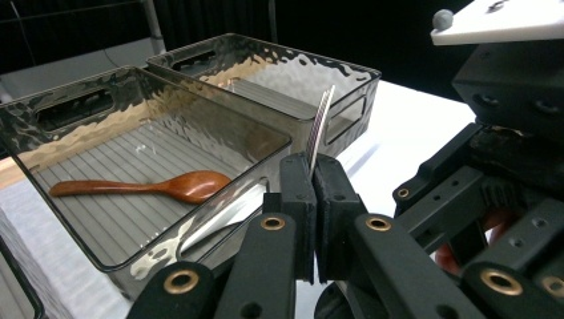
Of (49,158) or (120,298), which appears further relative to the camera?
(49,158)

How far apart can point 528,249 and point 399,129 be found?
31.8 centimetres

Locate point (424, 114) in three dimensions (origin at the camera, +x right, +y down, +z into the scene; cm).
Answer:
(20.2, -6.3, 40.7)

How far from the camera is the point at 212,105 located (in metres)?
0.29

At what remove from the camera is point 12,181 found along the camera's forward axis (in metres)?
0.30

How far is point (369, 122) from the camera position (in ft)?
1.22

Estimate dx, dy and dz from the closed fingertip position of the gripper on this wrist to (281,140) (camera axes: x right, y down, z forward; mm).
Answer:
(-10, -24, 128)

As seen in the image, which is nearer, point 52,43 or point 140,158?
point 140,158

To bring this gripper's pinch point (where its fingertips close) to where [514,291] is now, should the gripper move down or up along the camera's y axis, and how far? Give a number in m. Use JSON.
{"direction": "down", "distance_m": 0.016}

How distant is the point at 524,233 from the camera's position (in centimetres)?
9.4

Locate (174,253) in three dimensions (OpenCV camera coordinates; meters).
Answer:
(-0.065, 0.057, 0.175)

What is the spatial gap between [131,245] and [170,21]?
1.39 metres

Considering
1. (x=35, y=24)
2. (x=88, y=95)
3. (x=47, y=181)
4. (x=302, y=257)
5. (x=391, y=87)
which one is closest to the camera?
(x=302, y=257)

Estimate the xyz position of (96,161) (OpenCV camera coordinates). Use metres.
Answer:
(-0.213, 0.002, 0.329)

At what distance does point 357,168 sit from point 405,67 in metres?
0.92

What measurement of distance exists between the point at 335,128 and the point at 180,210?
0.609 ft

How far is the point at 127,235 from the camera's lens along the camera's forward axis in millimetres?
250

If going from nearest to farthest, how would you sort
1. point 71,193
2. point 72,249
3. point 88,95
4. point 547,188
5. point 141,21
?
point 547,188 → point 72,249 → point 71,193 → point 88,95 → point 141,21

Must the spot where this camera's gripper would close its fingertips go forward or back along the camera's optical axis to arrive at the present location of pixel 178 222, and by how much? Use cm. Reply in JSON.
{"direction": "forward", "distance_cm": 5.4}

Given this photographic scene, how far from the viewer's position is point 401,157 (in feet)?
1.11

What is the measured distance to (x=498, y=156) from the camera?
11.4 centimetres

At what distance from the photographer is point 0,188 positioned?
0.967 feet

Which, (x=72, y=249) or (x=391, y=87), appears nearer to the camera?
(x=72, y=249)

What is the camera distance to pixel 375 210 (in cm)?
27.5

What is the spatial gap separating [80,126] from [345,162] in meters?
0.32

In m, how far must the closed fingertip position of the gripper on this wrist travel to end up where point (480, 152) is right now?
0.07

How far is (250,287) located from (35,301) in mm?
146
